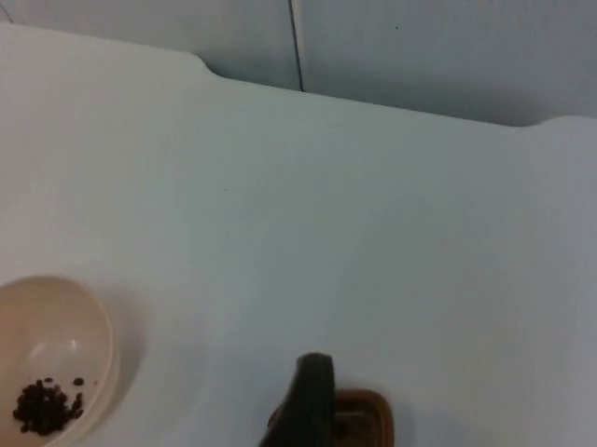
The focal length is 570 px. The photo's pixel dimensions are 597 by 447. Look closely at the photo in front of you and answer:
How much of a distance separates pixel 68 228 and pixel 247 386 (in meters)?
0.257

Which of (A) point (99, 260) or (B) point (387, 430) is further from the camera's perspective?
(A) point (99, 260)

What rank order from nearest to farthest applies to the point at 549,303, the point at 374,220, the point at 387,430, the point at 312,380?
the point at 312,380 < the point at 387,430 < the point at 549,303 < the point at 374,220

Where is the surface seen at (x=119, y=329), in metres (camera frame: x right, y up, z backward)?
(-0.161, -0.081, -0.518)

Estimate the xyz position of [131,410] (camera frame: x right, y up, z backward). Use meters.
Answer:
(-0.138, -0.143, -0.478)

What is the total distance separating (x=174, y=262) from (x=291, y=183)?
14.0 centimetres

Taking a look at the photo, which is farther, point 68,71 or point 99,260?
point 68,71

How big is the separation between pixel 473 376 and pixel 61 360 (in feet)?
1.156

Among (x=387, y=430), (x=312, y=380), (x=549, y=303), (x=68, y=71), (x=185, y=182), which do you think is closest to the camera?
(x=312, y=380)

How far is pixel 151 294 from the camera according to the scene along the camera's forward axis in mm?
531

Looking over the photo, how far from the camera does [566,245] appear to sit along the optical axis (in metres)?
0.508

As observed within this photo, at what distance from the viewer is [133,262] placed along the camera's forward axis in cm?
55.2

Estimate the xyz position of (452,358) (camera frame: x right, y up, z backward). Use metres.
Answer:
(0.127, -0.097, -0.468)

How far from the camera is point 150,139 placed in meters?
0.633

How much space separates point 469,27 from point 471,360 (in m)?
0.302

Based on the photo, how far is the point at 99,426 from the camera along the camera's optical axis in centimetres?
47.5

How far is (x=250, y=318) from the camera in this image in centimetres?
50.7

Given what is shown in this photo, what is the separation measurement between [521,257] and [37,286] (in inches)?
16.37

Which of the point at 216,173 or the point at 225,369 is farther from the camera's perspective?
the point at 216,173

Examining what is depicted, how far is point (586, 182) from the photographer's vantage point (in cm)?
53.9

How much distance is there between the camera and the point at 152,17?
65.8cm

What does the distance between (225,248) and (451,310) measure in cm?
21.6

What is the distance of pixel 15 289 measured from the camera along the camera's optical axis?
472 millimetres
